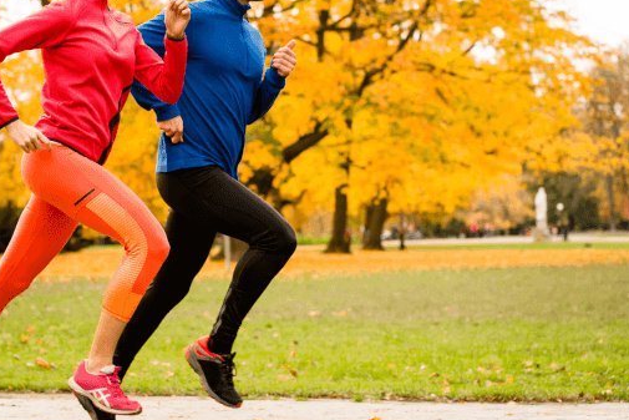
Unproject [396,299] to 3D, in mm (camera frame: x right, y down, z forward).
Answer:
(1304, 1426, 12773)

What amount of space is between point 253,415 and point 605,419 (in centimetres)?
188

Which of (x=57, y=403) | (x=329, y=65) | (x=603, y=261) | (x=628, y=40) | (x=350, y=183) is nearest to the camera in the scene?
(x=57, y=403)

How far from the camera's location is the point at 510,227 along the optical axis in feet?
252

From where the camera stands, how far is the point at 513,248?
3859cm

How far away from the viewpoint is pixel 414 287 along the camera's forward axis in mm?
15291

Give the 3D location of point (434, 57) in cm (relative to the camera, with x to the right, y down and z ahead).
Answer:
(308, -392, 2062)

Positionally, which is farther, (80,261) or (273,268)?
(80,261)

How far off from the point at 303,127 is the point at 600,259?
1011 centimetres

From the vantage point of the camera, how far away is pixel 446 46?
24466mm

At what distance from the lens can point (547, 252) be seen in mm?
32321

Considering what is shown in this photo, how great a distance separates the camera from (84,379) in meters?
3.28

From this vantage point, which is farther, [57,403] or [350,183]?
[350,183]

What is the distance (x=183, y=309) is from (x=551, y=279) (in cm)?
873

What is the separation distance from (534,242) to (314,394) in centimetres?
4573

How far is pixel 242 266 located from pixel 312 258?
24.2 metres

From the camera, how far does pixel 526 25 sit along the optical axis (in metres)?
20.1

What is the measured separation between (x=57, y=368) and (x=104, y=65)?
3.67 meters

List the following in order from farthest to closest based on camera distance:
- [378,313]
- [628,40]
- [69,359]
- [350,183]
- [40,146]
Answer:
1. [628,40]
2. [350,183]
3. [378,313]
4. [69,359]
5. [40,146]

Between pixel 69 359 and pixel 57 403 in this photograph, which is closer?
pixel 57 403

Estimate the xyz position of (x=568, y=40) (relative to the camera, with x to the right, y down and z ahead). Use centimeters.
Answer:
(642, -428, 2035)

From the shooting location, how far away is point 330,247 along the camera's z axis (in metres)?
32.6

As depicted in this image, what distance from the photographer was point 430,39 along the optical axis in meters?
27.9
